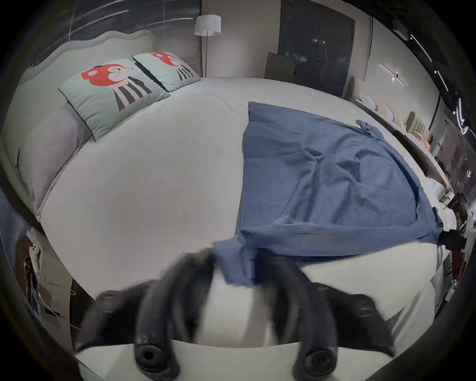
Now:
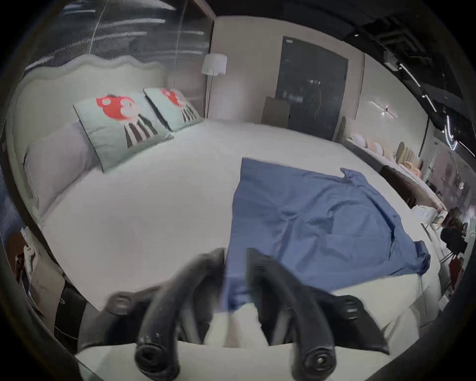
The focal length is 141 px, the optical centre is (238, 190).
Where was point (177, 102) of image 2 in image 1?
[171, 62]
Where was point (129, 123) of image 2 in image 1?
[119, 87]
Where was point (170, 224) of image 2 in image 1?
[166, 173]
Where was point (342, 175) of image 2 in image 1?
[359, 127]
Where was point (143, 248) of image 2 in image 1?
[133, 208]
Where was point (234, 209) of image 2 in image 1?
[246, 149]
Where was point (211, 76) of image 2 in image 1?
[205, 38]
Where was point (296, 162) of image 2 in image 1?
[309, 109]
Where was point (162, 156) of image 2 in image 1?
[157, 112]
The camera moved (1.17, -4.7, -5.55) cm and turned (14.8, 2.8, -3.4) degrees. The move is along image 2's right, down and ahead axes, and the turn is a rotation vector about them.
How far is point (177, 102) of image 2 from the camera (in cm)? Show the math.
Match in image 1: (171, 62)
Lens distortion: too large to triangulate
Depth: about 83.0 cm
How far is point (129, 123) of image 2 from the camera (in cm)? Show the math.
Match in image 1: (119, 87)
Lens distortion: too large to triangulate
Depth: about 42.5 cm
